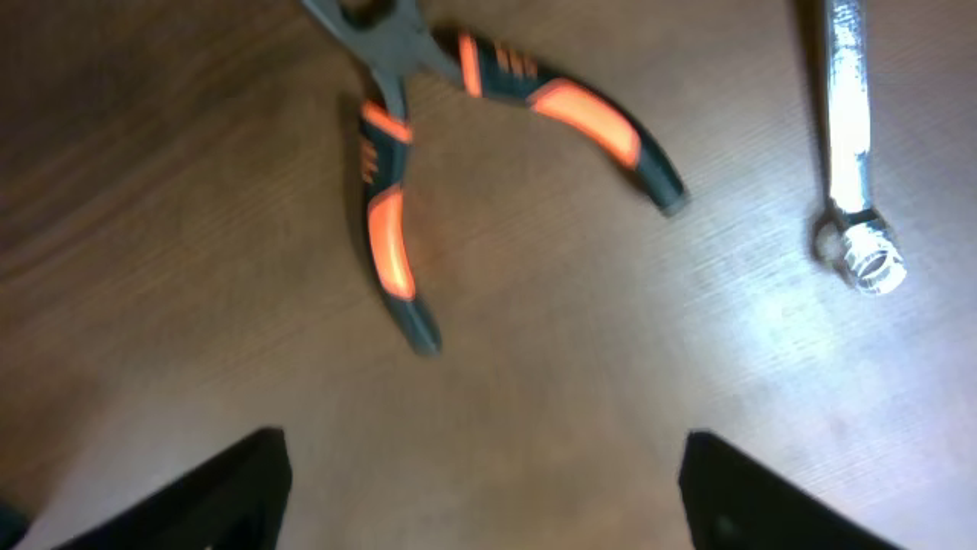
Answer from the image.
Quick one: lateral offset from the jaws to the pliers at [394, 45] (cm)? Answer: 2.8 left
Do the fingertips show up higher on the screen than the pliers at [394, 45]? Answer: no
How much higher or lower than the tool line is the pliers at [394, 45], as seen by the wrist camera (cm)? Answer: 7.2 up
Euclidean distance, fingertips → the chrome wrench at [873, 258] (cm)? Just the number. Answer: 17.6
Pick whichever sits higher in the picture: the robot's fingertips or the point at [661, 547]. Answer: the robot's fingertips
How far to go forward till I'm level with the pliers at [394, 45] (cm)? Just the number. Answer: 9.7
